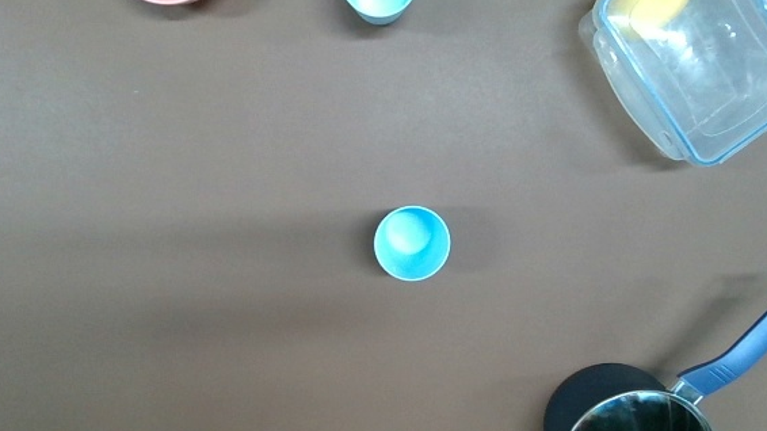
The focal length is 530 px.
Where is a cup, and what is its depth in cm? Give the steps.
Position in the image: (413, 237)
Opposite edges: (374, 243), (450, 243)
Apparent span = 450 - 374 = 76 px
Real span ≈ 8.5 cm
Distance = focal length × real span / apparent span = 530 × 8.5 / 76 = 59.3 cm
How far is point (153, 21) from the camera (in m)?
0.572
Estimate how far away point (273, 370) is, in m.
0.649
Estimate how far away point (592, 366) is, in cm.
63.6
